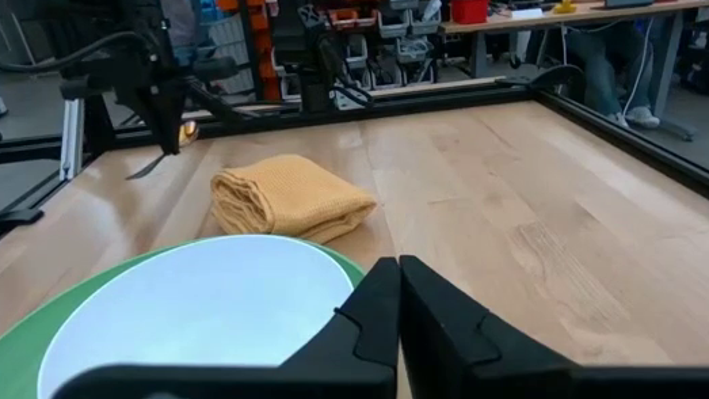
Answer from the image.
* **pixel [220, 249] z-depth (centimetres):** 29
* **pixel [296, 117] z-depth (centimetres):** 72
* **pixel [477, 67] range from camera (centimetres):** 273
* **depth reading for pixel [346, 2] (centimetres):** 217
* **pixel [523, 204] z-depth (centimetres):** 43
